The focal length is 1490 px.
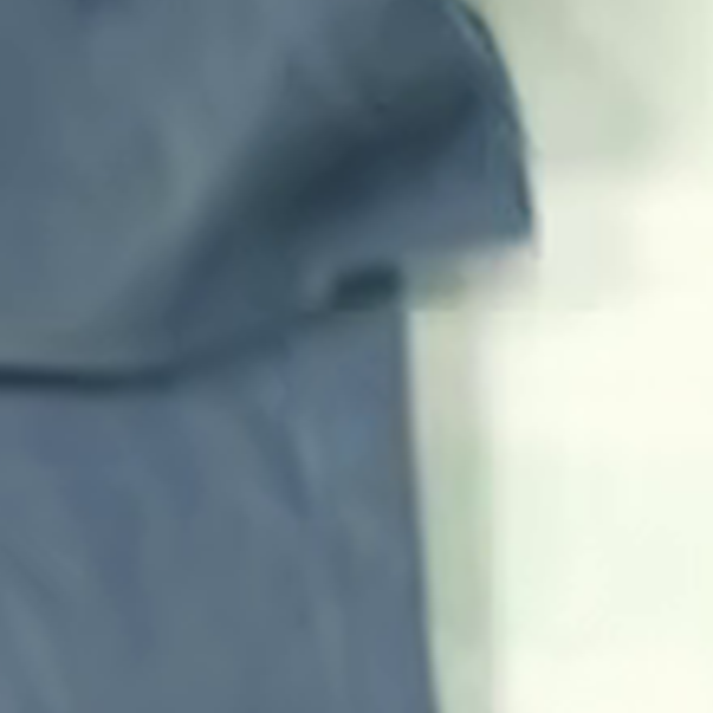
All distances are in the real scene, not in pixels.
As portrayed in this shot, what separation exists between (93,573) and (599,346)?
4.80 inches

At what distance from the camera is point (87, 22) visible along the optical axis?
0.831 ft

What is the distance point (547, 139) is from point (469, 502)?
0.216 feet

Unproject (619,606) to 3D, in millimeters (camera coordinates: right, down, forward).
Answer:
(45, 43, 252)

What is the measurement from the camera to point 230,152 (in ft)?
0.815

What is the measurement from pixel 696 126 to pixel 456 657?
107 millimetres

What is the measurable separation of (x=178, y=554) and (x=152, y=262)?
0.061 metres

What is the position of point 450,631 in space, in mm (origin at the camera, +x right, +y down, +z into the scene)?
(17, 50, 268)

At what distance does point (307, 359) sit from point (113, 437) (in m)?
0.048

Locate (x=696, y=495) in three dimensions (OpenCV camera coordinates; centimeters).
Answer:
(5.4, 2.2, 23.8)

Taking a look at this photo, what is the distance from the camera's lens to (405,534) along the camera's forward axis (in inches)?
10.42

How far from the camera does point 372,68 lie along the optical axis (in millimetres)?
233

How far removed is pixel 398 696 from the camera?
0.919 feet

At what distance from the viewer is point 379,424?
257 mm

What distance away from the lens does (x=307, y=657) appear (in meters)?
0.286

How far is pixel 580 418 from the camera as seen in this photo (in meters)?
0.241

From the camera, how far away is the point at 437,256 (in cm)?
24.0

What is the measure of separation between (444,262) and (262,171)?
0.034 meters
